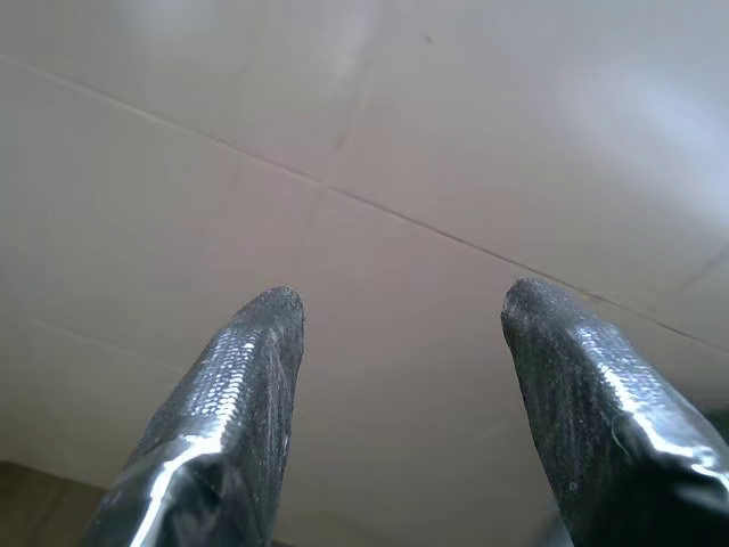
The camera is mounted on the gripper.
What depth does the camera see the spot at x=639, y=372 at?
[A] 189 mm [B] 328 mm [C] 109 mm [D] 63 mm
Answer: D
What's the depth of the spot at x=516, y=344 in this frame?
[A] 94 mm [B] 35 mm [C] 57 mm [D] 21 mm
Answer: A
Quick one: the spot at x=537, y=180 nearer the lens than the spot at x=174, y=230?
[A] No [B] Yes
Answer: B
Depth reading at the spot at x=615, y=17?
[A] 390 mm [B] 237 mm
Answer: B
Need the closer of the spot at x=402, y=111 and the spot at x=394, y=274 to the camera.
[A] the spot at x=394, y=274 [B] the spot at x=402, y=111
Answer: B
